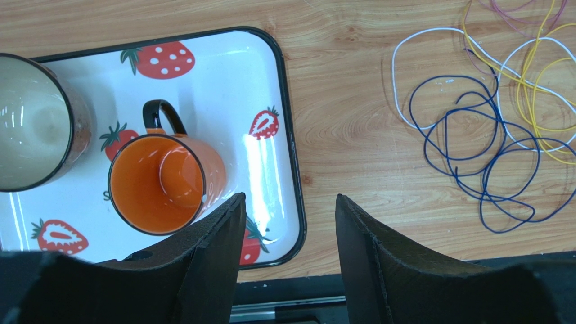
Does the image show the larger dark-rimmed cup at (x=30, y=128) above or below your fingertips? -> In the image, the larger dark-rimmed cup at (x=30, y=128) is above the fingertips.
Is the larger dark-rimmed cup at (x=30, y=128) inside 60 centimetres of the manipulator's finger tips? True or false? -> True.
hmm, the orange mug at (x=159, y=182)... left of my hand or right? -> That's left.
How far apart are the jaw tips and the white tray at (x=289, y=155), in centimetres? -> It's 17.9 centimetres.
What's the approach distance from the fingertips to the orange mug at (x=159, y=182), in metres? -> 0.112 metres forward.
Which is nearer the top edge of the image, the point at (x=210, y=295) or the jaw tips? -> The jaw tips are closer to the top edge than the point at (x=210, y=295).
